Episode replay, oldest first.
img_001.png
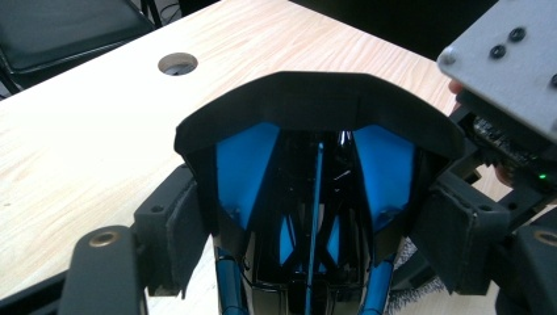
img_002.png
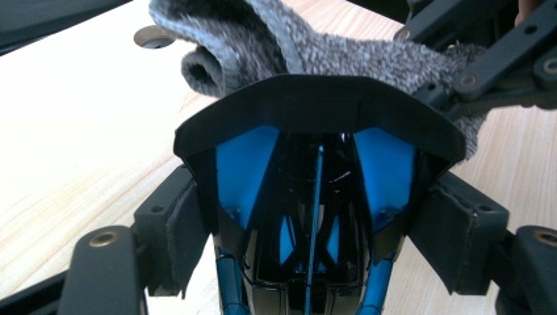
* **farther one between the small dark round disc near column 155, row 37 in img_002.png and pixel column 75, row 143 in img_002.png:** the small dark round disc near column 155, row 37 in img_002.png
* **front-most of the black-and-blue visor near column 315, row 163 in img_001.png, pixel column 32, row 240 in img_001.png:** the black-and-blue visor near column 315, row 163 in img_001.png
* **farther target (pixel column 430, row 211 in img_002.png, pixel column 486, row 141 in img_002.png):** pixel column 486, row 141 in img_002.png
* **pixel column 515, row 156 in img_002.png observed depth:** 284 mm
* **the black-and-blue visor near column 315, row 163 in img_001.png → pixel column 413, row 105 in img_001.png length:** 29 mm
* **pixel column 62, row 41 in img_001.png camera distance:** 782 mm
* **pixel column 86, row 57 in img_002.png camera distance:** 307 mm
